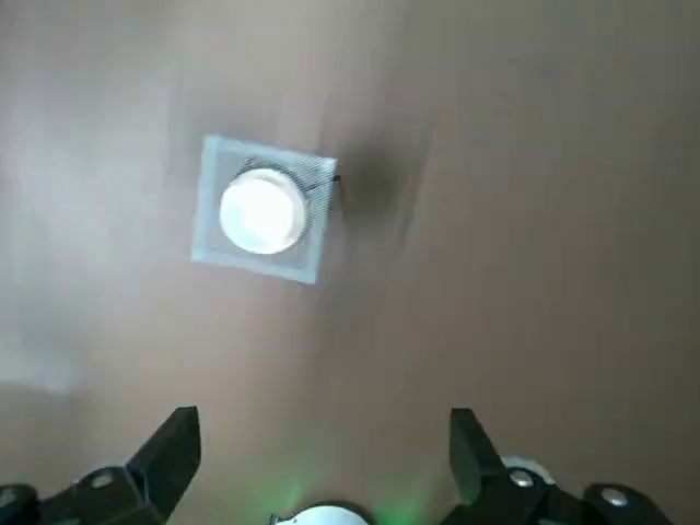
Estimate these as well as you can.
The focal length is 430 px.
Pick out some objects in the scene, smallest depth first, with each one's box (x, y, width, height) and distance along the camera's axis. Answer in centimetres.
- white round object: [220, 168, 86, 87], 39.8 cm
- light blue mesh basket: [191, 136, 146, 147], 40.6 cm

